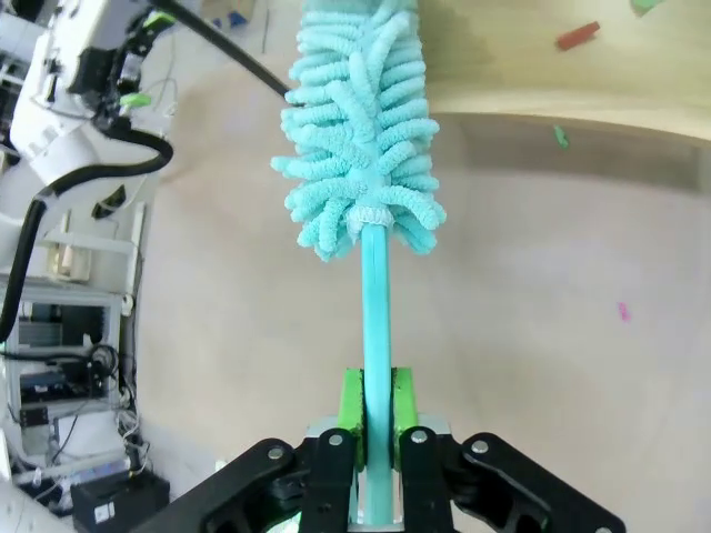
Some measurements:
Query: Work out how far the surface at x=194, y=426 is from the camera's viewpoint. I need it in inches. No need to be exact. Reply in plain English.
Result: That's 21 inches.
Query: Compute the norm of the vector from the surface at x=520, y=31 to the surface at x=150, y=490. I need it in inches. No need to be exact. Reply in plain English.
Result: Somewhere around 88 inches.
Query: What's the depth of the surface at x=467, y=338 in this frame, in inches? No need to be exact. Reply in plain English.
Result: About 16 inches from the camera.
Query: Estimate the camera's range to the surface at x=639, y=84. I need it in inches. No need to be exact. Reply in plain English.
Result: About 8 inches.
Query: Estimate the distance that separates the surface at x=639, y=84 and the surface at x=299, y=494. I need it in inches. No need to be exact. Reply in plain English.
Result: Roughly 12 inches.
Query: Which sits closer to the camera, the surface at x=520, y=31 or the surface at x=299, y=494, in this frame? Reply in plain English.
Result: The surface at x=299, y=494 is nearer.
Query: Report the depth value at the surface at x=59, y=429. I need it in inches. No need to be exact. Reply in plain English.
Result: Roughly 59 inches from the viewpoint.
